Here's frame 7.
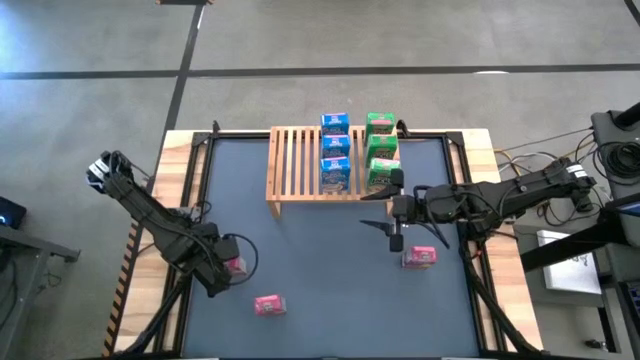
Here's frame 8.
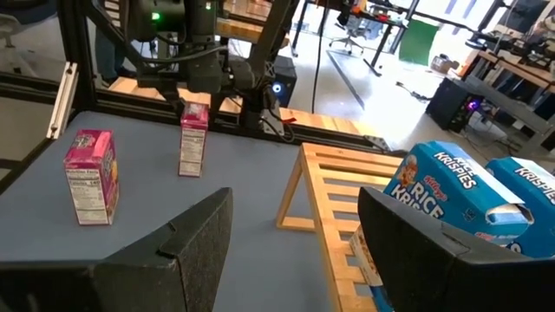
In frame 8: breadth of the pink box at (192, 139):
0.041 meters
